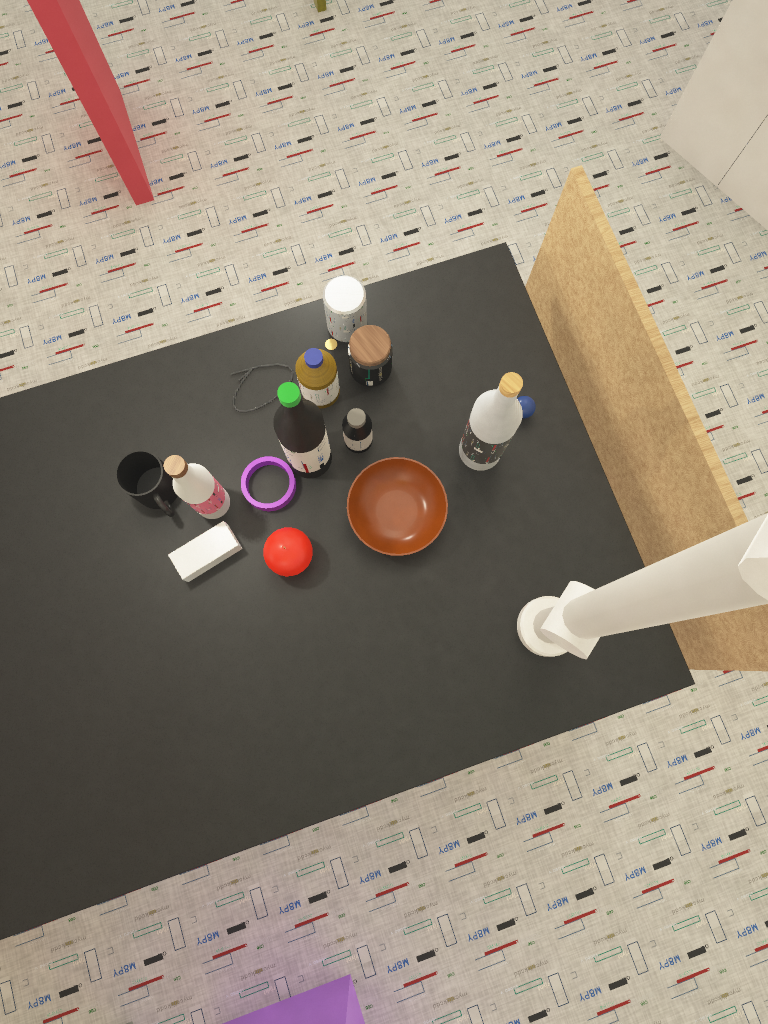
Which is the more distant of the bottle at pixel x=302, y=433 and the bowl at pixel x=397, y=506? The bowl
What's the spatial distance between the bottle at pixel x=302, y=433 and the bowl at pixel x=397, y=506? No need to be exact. Approx. 26 centimeters
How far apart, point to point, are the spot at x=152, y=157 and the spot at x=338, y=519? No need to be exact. Approx. 185 centimeters
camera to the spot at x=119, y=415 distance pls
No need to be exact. Approx. 123 centimeters
